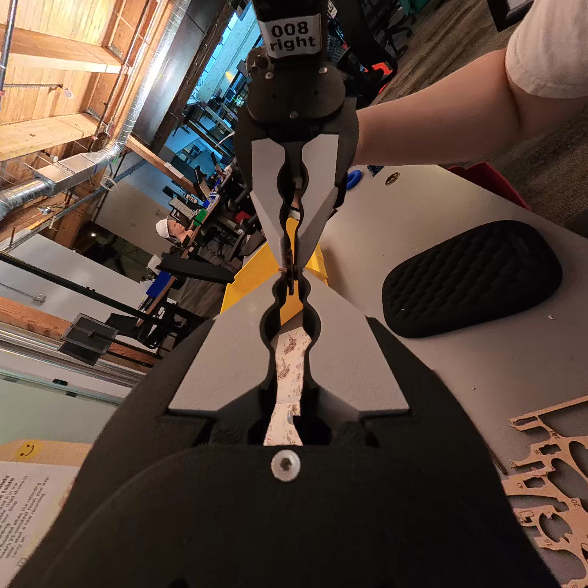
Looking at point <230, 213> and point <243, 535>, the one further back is point <230, 213>.
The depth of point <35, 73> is 3.39m.
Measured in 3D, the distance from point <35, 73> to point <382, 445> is 5.76m.
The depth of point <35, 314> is 2.33m.
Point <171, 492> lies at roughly 0.05m from the camera.
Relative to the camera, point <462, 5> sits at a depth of 2.47m.
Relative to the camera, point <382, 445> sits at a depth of 0.06m.
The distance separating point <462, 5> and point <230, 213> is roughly 3.90m.
